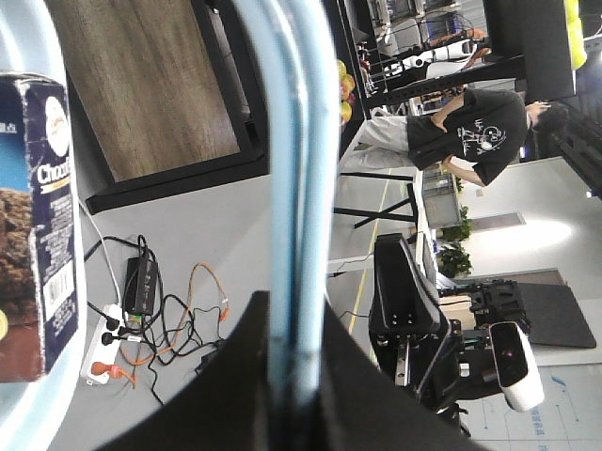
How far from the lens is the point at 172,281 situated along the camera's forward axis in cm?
168.7

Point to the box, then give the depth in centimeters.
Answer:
[38, 216], 20.7 centimeters

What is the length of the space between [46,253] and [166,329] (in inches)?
58.53

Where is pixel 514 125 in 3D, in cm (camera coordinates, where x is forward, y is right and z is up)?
(268.4, 129.2, 45.7)

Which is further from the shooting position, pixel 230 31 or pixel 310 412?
pixel 230 31

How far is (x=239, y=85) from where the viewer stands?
44.76 inches

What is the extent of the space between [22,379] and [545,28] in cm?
127.7

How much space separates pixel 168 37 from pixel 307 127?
44.49 inches

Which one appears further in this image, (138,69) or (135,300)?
(135,300)

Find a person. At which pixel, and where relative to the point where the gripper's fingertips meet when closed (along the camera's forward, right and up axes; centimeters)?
(470, 132), offset (264.3, 107.2, 46.3)

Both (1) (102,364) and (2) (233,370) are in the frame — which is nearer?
(2) (233,370)

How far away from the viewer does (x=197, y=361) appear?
1.75 metres

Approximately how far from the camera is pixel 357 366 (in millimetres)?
81

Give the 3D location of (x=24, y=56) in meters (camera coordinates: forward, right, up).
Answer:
(0.238, -0.135, 0.075)

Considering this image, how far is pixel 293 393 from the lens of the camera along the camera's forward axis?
90 millimetres

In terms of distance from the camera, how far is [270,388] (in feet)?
0.25

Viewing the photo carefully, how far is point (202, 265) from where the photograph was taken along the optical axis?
1904 mm

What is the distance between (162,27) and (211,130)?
260 millimetres

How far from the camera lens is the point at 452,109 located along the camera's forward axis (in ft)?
8.85
